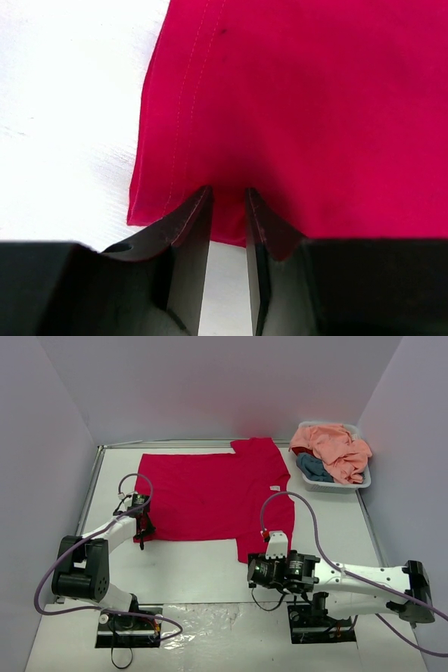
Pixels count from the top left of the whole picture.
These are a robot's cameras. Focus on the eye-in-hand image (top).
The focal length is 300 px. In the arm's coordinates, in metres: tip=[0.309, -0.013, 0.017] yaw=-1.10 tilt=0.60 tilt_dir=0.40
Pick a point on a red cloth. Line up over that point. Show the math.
Red cloth: at (318, 86)
Going straight down, the gripper lands at: (228, 189)
Gap right in the image ≈ 0.042 m
Gap up in the image ≈ 0.052 m
Image right, in the arm's axes = (cos(yaw), sin(yaw)) = (cos(-1.10), sin(-1.10)) = (0.454, -0.891)
Image up, in the arm's axes = (-sin(yaw), cos(yaw)) = (0.891, 0.454)
Move = gap right × image right + gap up × image up = 0.042 × (0.454, -0.891) + 0.052 × (0.891, 0.454) = (0.065, -0.014) m
Target = tip + move = (0.309, -0.013) + (0.065, -0.014) = (0.374, -0.027) m
Length of the move = √(0.065² + (-0.014)²) = 0.066 m
Lined up before moving (within 0.02 m)? 0.066 ≥ 0.02, so no
